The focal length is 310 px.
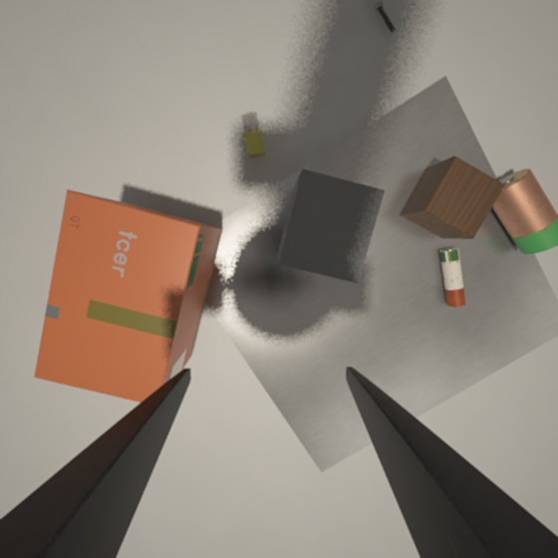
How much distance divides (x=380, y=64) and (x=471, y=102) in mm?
84

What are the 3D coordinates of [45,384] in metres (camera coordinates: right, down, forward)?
(-0.215, 0.097, 0.281)

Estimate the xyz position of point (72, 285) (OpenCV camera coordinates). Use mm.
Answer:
(-122, 4, 181)

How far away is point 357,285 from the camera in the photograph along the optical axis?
273 mm

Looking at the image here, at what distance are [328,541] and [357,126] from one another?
400 mm

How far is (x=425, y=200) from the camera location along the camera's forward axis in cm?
22.7

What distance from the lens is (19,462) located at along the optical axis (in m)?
0.292

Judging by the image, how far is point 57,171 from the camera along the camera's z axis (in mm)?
256

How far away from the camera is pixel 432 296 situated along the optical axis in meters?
0.276

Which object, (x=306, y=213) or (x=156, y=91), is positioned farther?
(x=156, y=91)

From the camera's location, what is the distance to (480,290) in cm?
27.6

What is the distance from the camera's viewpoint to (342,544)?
0.313 meters

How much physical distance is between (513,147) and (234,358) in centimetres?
30.5

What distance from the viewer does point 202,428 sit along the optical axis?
291mm

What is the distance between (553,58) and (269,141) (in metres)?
0.244

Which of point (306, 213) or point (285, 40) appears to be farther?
point (285, 40)

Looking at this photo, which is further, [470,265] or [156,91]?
[470,265]
